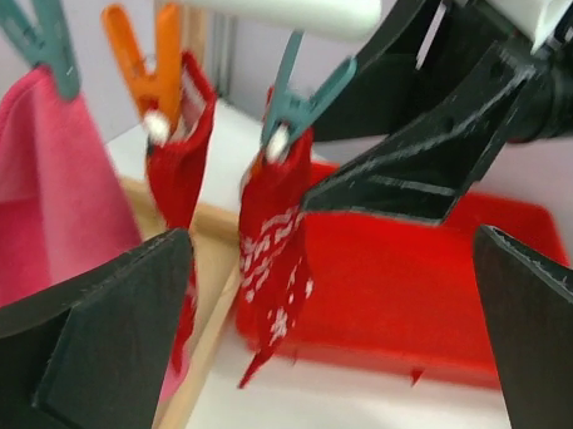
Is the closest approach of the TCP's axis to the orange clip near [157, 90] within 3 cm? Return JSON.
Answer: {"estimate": false}
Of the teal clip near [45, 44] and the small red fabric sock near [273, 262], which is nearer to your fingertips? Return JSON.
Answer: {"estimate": "small red fabric sock"}
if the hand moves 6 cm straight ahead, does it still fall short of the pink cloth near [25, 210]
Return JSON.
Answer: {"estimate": true}
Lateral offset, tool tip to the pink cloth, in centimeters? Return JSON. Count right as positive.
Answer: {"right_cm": -17.3}
